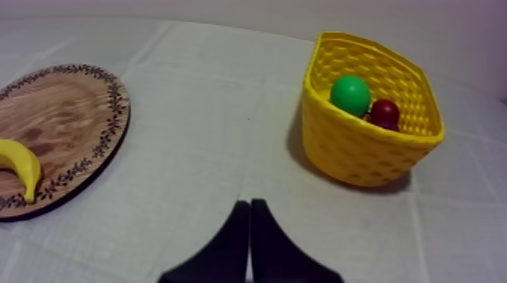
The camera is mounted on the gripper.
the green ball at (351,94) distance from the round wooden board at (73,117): 15.4 inches
